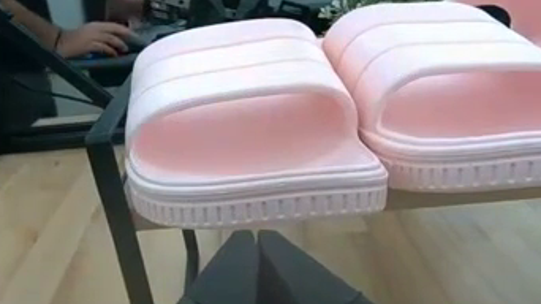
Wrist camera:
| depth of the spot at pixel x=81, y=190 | 60.4 cm |
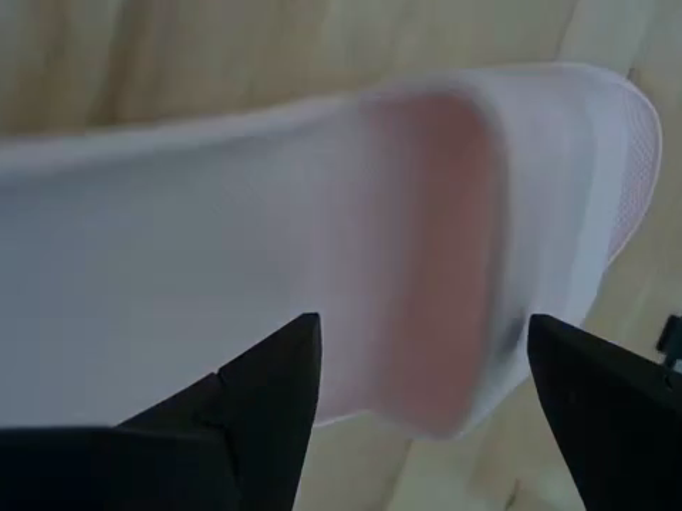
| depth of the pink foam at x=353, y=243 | 14.1 cm |
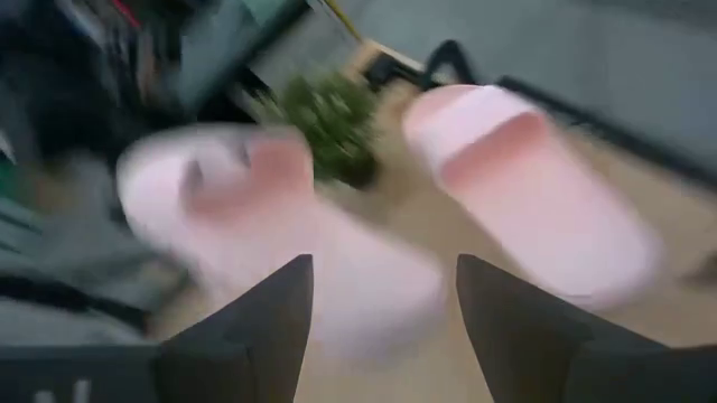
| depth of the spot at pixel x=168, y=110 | 30.9 cm |
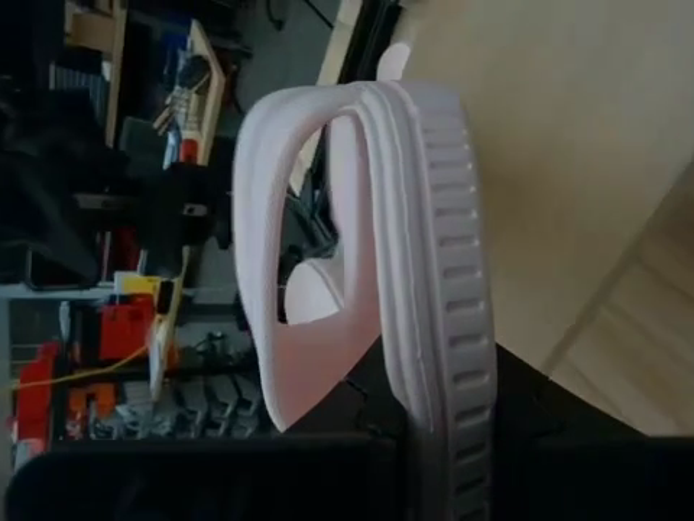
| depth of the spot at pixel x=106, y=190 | 32.6 cm |
